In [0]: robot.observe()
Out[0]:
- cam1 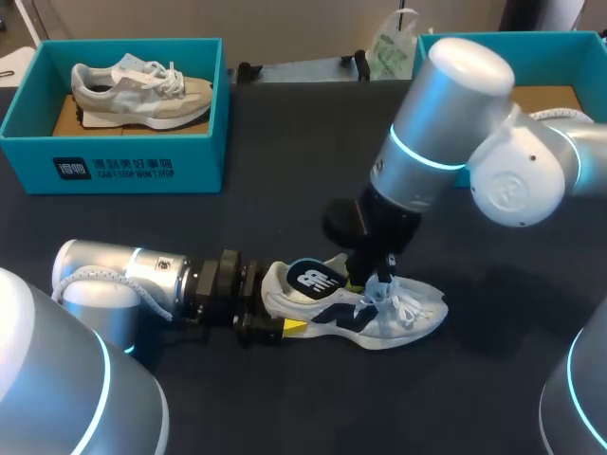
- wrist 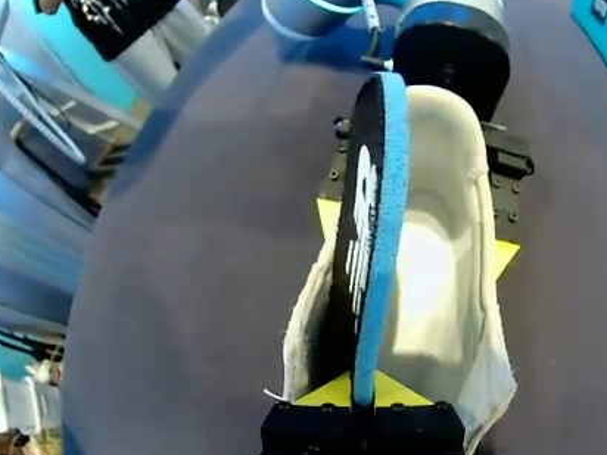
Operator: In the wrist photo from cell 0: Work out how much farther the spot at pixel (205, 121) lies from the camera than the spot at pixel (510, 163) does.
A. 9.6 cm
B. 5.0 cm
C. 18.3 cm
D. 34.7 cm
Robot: C
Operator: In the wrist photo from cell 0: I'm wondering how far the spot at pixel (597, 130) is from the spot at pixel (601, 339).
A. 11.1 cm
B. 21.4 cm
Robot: B
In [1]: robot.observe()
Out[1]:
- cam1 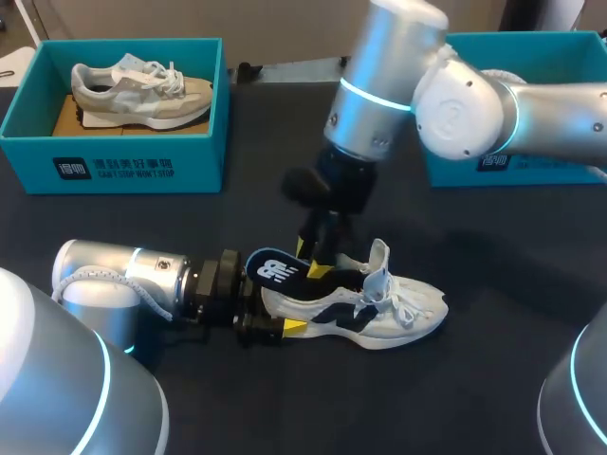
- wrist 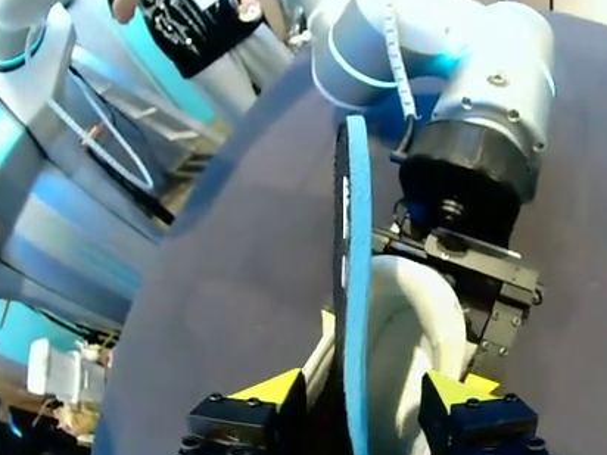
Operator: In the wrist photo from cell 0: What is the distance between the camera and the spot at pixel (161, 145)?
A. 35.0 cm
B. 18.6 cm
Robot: A
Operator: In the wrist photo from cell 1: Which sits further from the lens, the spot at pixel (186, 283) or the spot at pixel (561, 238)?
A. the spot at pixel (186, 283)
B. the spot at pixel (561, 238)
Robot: A
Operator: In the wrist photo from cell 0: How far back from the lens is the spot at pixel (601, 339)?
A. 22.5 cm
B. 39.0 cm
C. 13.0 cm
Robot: C
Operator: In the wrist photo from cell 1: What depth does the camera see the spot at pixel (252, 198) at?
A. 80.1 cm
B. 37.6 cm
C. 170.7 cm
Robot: B
